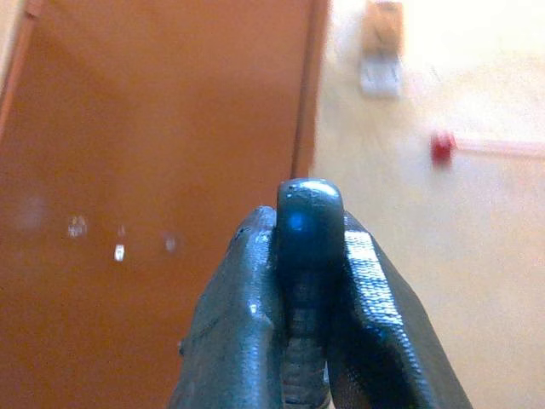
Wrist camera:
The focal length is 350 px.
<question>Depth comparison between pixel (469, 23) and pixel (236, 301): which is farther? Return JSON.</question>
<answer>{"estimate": "pixel (469, 23)"}</answer>
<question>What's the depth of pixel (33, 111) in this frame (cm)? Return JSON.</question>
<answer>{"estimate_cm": 88}</answer>
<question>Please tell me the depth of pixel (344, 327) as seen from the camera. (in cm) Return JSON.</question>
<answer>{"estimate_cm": 6}</answer>
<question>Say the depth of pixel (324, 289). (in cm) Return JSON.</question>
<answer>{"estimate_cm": 7}</answer>
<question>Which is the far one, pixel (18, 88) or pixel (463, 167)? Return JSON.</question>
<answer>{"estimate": "pixel (18, 88)"}</answer>
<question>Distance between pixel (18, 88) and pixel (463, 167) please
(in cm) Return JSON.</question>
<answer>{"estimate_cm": 109}</answer>
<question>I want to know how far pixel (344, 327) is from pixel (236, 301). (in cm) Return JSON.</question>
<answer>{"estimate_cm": 2}</answer>
